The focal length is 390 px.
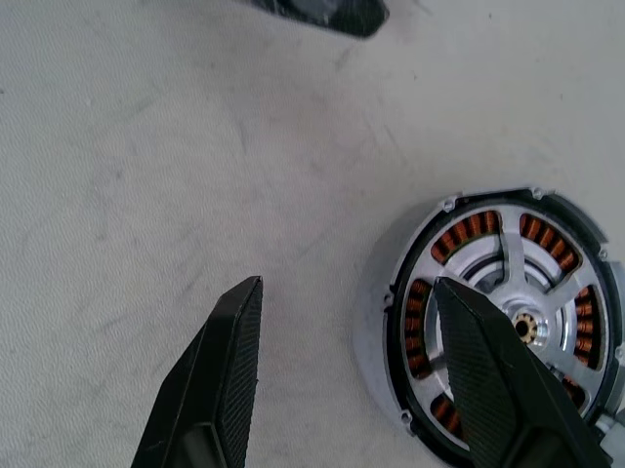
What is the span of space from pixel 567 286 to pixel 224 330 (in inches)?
4.23

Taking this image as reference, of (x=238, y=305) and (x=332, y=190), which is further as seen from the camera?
(x=332, y=190)

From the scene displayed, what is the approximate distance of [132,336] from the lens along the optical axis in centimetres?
11.6

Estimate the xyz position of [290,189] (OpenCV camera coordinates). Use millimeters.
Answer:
(-6, -15, 130)

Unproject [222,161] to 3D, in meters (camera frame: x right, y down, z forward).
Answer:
(-0.028, -0.023, 0.125)

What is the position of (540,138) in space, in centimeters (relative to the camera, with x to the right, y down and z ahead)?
(9.8, -4.0, 16.0)

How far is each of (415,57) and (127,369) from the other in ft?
0.491

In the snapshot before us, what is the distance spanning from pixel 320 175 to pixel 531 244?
7.1 cm

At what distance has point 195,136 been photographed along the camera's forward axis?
12.5 cm

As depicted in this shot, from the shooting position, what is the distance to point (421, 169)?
5.68 inches

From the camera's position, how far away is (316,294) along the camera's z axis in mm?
130

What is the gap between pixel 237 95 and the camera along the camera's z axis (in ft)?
0.427

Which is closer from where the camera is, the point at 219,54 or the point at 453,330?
the point at 453,330

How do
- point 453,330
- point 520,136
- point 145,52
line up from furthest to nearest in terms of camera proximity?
point 520,136 > point 145,52 > point 453,330

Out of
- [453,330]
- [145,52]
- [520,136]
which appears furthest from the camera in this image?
[520,136]

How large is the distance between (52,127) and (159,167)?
34 millimetres

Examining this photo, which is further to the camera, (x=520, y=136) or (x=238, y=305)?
(x=520, y=136)

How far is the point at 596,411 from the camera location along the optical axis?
11.6cm

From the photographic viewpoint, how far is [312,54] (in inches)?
5.41

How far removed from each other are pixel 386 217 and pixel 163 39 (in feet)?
0.319

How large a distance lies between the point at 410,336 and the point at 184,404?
6.7cm

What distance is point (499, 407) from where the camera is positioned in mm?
69

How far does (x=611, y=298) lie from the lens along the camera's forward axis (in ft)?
0.395
